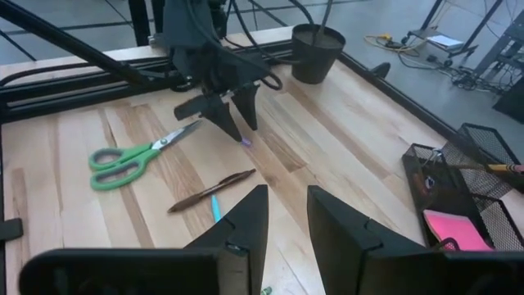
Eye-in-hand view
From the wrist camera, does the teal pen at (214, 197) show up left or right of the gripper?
Left
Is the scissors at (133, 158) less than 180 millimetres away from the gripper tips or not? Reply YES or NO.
NO
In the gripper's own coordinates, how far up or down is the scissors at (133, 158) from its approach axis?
Down by 9.8 centimetres
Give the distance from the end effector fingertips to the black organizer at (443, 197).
Around 41.2 centimetres
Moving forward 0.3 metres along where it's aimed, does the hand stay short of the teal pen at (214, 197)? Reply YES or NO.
NO
